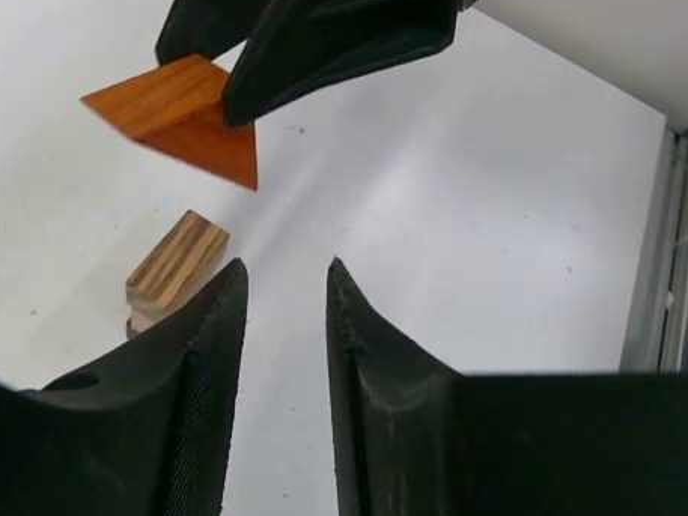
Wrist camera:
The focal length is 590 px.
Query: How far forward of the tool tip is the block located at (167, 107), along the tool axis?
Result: 4.3 centimetres.
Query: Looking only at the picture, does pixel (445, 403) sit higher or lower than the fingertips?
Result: Lower.
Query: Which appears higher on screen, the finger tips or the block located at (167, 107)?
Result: The block located at (167, 107).
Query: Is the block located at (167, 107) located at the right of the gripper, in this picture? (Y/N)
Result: N.
